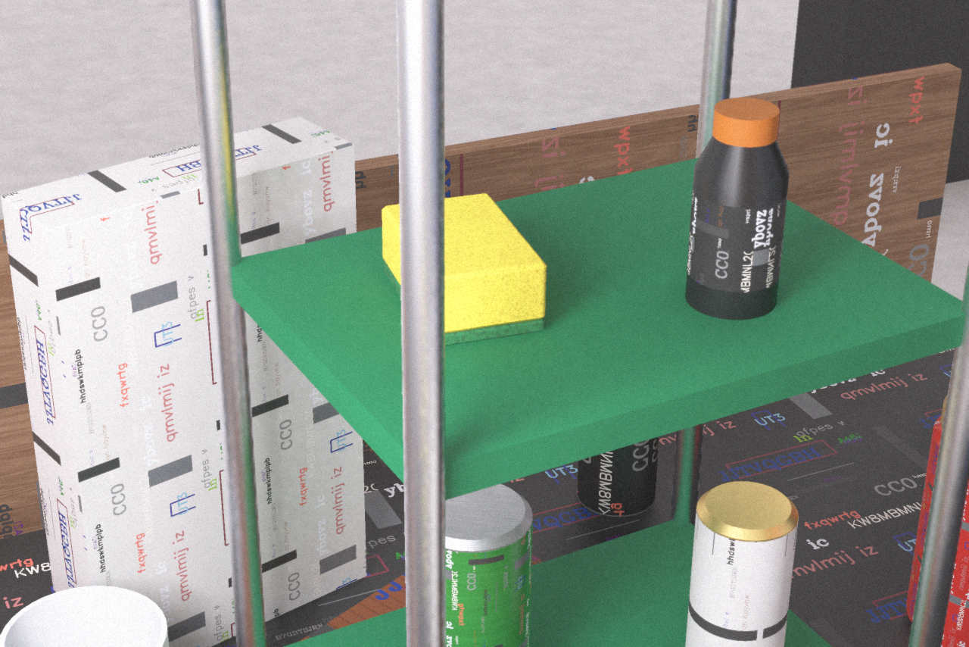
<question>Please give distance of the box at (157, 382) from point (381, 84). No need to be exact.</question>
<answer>333 cm.</answer>
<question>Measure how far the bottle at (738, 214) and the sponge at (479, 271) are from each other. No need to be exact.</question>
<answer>12 cm.</answer>
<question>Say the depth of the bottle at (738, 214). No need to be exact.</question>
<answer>80 cm.</answer>
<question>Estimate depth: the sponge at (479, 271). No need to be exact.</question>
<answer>79 cm.</answer>
